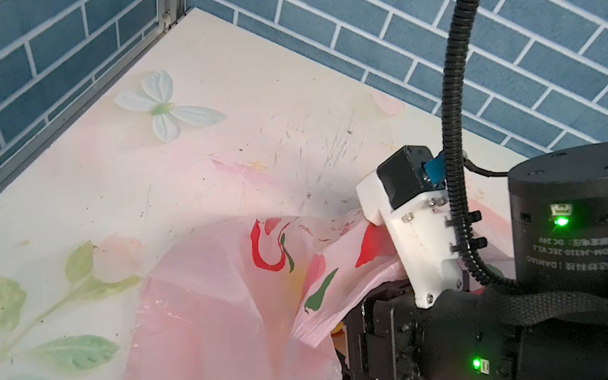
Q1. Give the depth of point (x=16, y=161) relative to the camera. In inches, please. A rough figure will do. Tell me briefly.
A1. Measured from the camera, point (x=16, y=161) is 16 inches away.

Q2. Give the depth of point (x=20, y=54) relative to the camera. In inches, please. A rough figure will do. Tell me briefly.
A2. Measured from the camera, point (x=20, y=54) is 16 inches away.

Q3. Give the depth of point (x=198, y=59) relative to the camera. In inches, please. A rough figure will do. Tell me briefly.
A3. Measured from the camera, point (x=198, y=59) is 21 inches away.

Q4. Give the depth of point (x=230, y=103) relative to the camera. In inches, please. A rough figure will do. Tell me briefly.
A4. Measured from the camera, point (x=230, y=103) is 20 inches away.

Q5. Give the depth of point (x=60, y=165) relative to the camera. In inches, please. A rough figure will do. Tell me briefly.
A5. Measured from the camera, point (x=60, y=165) is 14 inches away.

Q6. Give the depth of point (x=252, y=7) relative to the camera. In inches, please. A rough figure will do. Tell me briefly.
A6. Measured from the camera, point (x=252, y=7) is 25 inches away.

